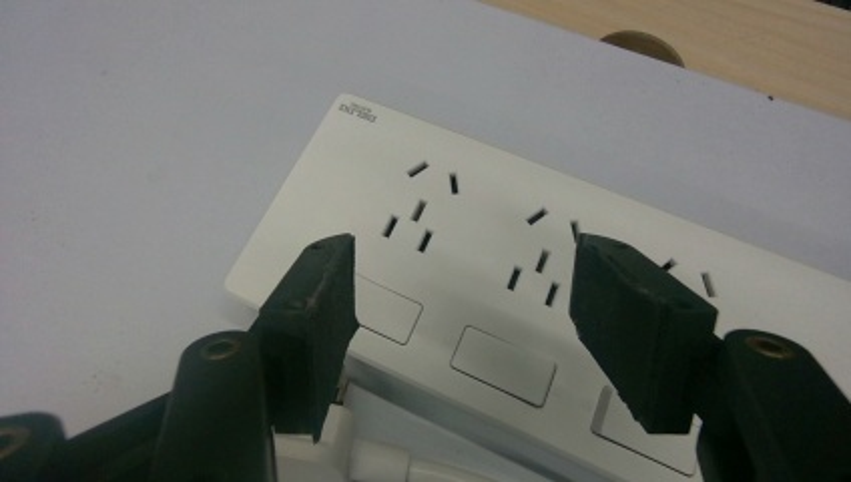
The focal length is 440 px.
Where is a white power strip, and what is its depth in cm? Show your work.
Location: (462, 215)
Endpoints: (495, 449), (594, 188)
Size in pixels = √((594 − 495)² + (449 − 188)²) = 279 px
Actual size ≈ 9.3 cm
Distance = focal length × actual size / size in pixels = 440 × 9.3 / 279 = 14.7 cm
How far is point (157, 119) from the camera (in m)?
0.193
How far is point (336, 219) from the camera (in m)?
0.148
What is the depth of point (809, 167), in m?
0.178
